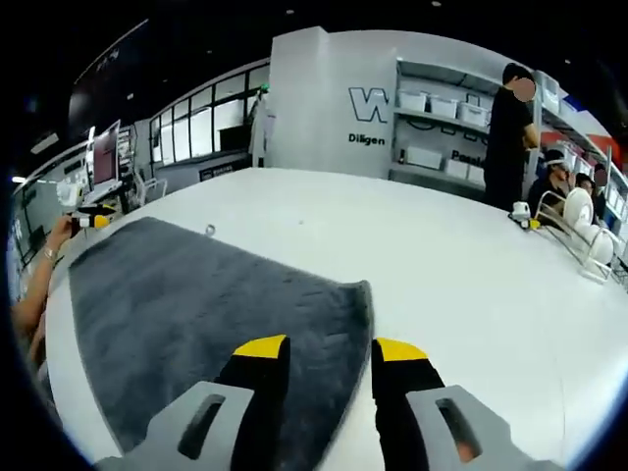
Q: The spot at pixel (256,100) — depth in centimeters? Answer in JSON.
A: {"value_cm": 208.4}
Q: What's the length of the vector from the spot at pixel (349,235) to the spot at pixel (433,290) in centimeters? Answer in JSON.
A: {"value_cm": 18.9}
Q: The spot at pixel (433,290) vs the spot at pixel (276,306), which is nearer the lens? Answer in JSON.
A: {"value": "spot at pixel (276,306)"}
